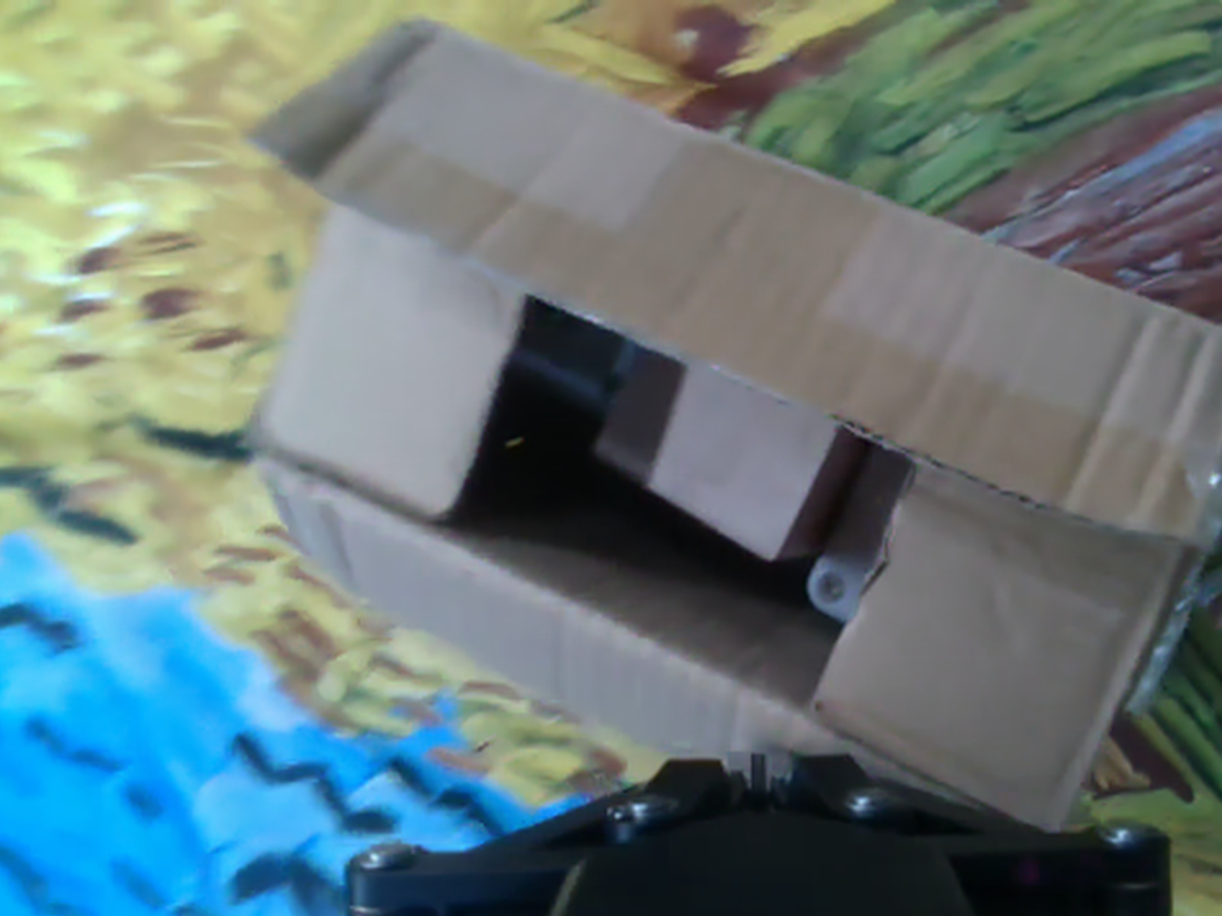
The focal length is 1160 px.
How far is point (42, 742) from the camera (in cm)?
46.2
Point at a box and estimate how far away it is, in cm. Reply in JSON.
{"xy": [1048, 400], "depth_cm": 21.5}
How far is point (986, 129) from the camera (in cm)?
37.9
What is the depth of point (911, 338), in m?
0.223
